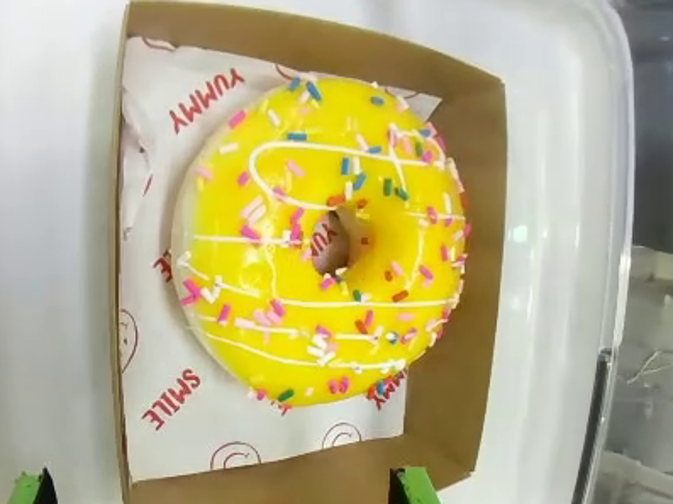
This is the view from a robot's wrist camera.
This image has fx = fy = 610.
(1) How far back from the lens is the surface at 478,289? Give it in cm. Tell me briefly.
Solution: Close to 21 centimeters.
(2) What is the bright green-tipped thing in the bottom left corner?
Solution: It looks like one of the gripper's fingertips.
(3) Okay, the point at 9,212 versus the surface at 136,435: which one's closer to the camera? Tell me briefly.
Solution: The point at 9,212, it seems.
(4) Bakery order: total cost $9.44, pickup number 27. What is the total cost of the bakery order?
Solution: The total cost is $9.44.
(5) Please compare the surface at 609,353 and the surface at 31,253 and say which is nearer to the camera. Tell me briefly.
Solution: The surface at 31,253, it seems.
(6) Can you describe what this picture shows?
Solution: A yellow-iced donut with white drizzle and colorful sprinkles sits on printed paper in a brown cardboard box, with two green gripper tips at the bottom edge.
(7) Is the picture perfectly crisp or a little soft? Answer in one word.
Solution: Soft
